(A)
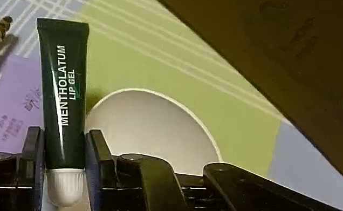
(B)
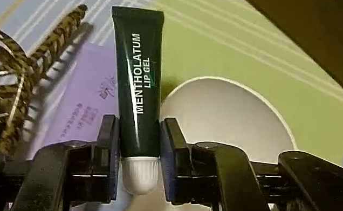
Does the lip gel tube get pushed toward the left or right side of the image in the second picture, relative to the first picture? right
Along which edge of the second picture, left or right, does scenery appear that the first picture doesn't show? left
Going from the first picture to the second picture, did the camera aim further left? yes
